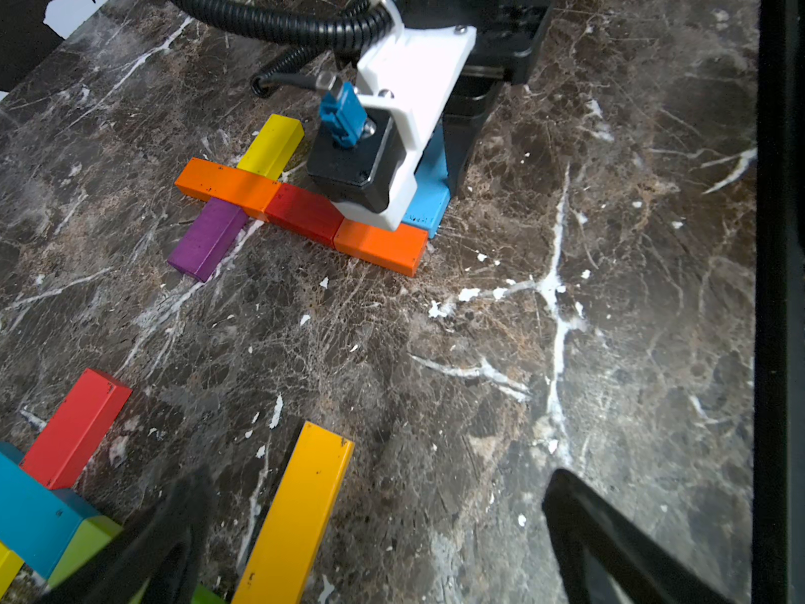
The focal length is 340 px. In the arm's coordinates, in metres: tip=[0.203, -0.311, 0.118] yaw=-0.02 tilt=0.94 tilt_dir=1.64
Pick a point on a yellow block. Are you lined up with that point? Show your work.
Yellow block: at (291, 533)
Spot straight below the gripper: (395, 479)
Gap right in the picture ~ -0.053 m
Gap up in the picture ~ -0.023 m
Picture right, in the arm's axes = (cos(yaw), sin(yaw)) = (cos(-0.02), sin(-0.02)) = (1.000, -0.020)
Picture up, in the arm's axes = (-sin(yaw), cos(yaw)) = (0.020, 1.000)
Move = gap right * picture right + gap up * picture up = -0.053 * (1.000, -0.020) + (-0.023) * (0.020, 1.000) = (-0.053, -0.022) m
Target = tip + move = (0.203, -0.311) + (-0.053, -0.022) = (0.150, -0.333) m
Distance to move = sqrt((-0.053)**2 + (-0.022)**2) = 0.057 m
Lined up (within 0.02 m)? 0.057 >= 0.02, so no
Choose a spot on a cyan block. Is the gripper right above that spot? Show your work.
Cyan block: at (33, 517)
Spot straight below the gripper: (395, 479)
Gap right in the picture ~ -0.202 m
Gap up in the picture ~ -0.017 m
Picture right, in the arm's axes = (cos(yaw), sin(yaw)) = (cos(-0.02), sin(-0.02)) = (1.000, -0.020)
Picture up, in the arm's axes = (-sin(yaw), cos(yaw)) = (0.020, 1.000)
Move = gap right * picture right + gap up * picture up = -0.202 * (1.000, -0.020) + (-0.017) * (0.020, 1.000) = (-0.202, -0.013) m
Target = tip + move = (0.203, -0.311) + (-0.202, -0.013) = (0.001, -0.324) m
Distance to move = sqrt((-0.202)**2 + (-0.013)**2) = 0.202 m
Lined up (within 0.02 m)? 0.202 >= 0.02, so no
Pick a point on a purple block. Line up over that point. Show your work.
Purple block: at (197, 254)
Spot straight below the gripper: (395, 479)
Gap right in the picture ~ -0.138 m
Gap up in the picture ~ 0.137 m
Picture right, in the arm's axes = (cos(yaw), sin(yaw)) = (cos(-0.02), sin(-0.02)) = (1.000, -0.020)
Picture up, in the arm's axes = (-sin(yaw), cos(yaw)) = (0.020, 1.000)
Move = gap right * picture right + gap up * picture up = -0.138 * (1.000, -0.020) + 0.137 * (0.020, 1.000) = (-0.135, 0.140) m
Target = tip + move = (0.203, -0.311) + (-0.135, 0.140) = (0.068, -0.171) m
Distance to move = sqrt((-0.135)**2 + 0.140**2) = 0.194 m
Lined up before moving (within 0.02 m)? 0.194 >= 0.02, so no
